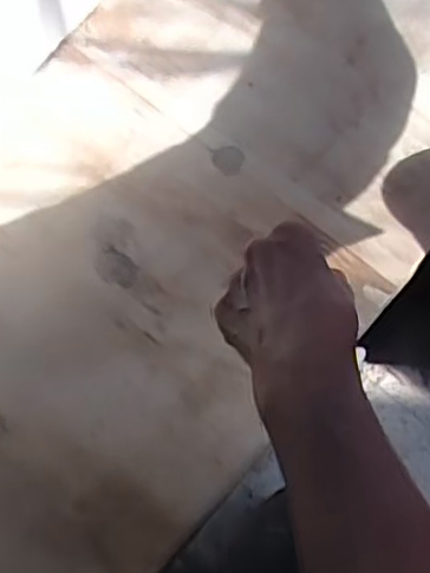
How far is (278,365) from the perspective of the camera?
1.226ft

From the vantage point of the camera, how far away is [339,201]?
57.2 cm

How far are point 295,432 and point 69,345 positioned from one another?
266 mm

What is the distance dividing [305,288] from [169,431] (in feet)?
0.59

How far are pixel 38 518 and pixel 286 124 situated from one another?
1.137 ft

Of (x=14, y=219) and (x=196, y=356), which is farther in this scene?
(x=14, y=219)

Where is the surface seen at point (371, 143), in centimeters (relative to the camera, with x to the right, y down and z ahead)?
(13.0, -11.8, 59.1)

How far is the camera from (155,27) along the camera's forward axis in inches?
27.20

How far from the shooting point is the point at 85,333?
0.57 meters

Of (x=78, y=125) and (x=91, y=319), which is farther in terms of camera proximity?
(x=78, y=125)

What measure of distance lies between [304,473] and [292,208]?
283 mm

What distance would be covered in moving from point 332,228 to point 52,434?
0.812 feet

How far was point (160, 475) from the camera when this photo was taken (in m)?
0.51

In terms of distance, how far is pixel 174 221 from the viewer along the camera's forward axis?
59.4 cm

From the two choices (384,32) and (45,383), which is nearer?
(45,383)

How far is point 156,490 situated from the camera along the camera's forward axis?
511 mm

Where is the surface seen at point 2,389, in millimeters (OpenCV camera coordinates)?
(-149, 71, 565)

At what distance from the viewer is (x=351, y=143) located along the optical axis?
0.60 meters

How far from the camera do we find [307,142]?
0.60 metres

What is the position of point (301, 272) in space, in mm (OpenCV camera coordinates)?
(48, -8, 405)

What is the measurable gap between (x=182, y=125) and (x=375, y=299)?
0.746ft
